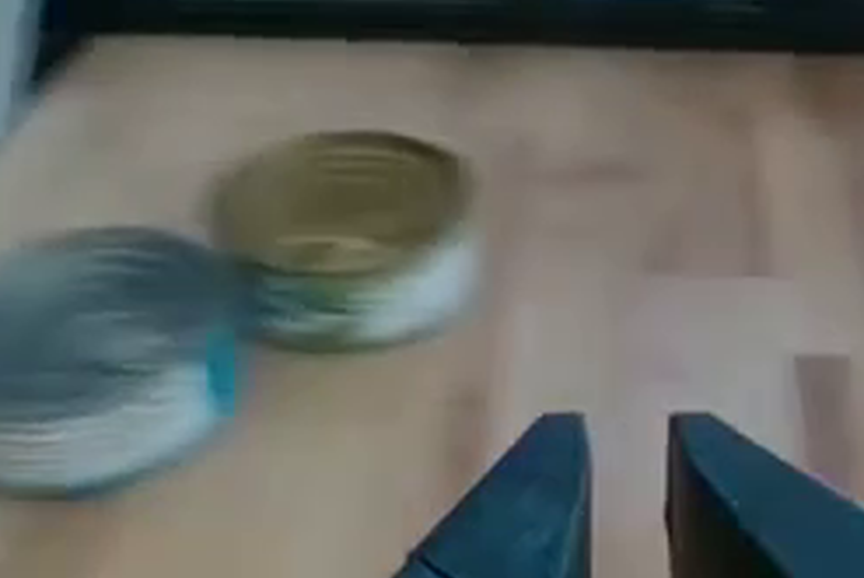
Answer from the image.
The real-world width of the can located at (348, 208) is close to 3.0 inches.
The photo places the can located at (348, 208) at a depth of 14.6 inches.
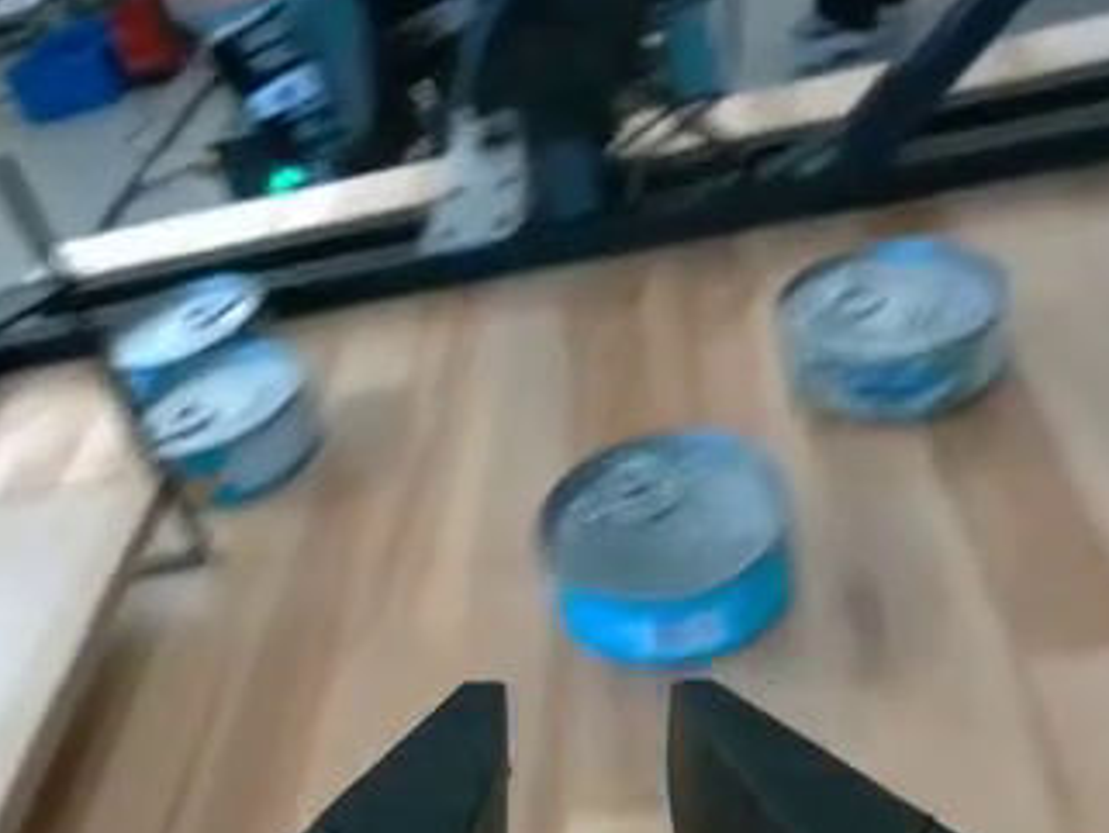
The real-world width of the lid located at (665, 516) is close to 3.3 inches.
The photo places the lid located at (665, 516) at a depth of 14.9 inches.
